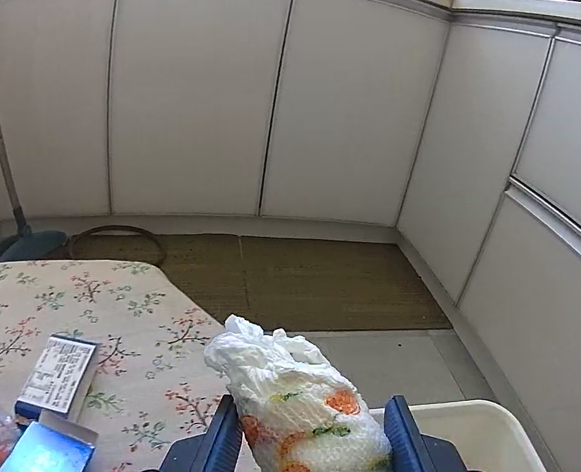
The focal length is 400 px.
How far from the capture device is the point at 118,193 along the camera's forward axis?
0.974m

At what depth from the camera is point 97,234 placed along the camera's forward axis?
1.027 m

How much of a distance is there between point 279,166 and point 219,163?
0.499 feet

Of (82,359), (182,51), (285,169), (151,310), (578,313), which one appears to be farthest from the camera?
(285,169)

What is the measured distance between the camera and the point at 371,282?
102.1 cm

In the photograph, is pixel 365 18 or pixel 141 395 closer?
pixel 141 395

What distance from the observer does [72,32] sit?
2.461 feet

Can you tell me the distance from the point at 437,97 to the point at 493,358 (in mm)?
659

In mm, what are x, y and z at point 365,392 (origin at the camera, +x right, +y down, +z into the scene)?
(140, 288, 693)

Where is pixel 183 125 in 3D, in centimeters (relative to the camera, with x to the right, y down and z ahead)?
(-25.7, -27.3, 92.2)

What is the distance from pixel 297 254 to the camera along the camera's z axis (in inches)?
42.80

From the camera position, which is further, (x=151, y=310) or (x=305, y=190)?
(x=305, y=190)

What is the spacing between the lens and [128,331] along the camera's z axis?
0.394m

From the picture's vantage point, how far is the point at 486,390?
0.724 m

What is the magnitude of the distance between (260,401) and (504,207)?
2.408ft

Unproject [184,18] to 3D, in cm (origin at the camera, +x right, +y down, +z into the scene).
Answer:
(-24.2, -50.6, 79.6)

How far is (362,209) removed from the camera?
1118 millimetres

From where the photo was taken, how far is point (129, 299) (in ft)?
1.429

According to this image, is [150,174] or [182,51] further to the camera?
[150,174]

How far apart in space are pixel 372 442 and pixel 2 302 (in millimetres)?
469

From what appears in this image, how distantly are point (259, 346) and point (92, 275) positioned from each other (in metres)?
0.424

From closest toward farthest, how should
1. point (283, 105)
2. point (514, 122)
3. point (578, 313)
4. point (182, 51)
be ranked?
point (578, 313)
point (514, 122)
point (182, 51)
point (283, 105)

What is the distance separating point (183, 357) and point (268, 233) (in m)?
0.757
